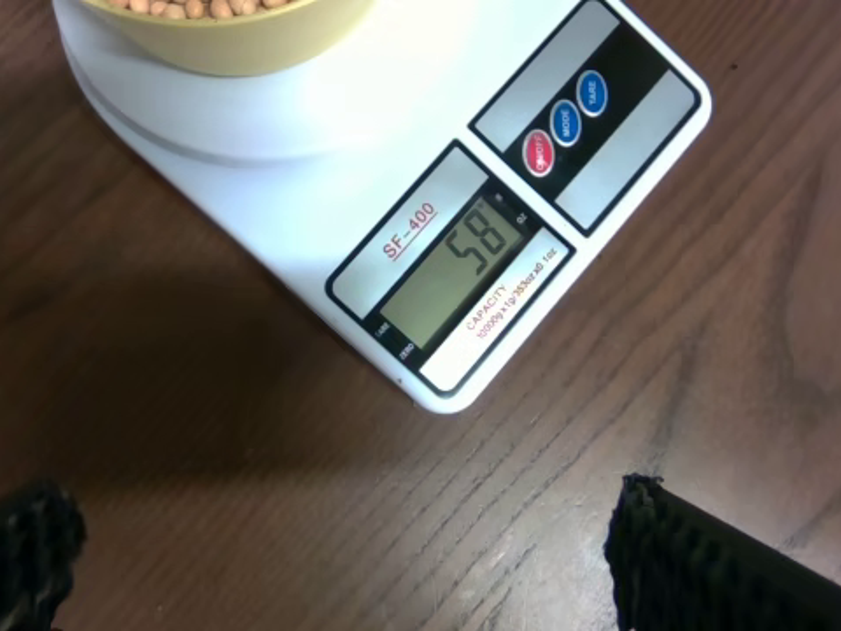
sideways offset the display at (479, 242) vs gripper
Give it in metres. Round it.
0.04 right
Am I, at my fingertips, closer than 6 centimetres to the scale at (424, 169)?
No
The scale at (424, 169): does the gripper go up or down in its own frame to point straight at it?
up
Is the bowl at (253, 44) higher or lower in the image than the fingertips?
Higher
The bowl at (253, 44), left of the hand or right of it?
left
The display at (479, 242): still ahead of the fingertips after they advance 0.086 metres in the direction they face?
Yes
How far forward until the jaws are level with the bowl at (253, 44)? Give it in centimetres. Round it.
9
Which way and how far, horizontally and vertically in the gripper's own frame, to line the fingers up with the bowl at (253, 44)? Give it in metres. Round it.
0.02 left; 0.07 up
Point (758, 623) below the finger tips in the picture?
Yes
